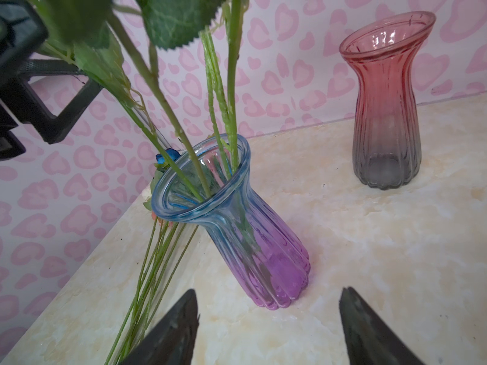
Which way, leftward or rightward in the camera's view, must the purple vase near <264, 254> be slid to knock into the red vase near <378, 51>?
Rightward.
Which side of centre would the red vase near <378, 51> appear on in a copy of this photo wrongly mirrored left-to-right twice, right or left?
Right.
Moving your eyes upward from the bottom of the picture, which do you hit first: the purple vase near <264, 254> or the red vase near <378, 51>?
The purple vase.
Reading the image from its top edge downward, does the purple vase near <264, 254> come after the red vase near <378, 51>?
Yes.
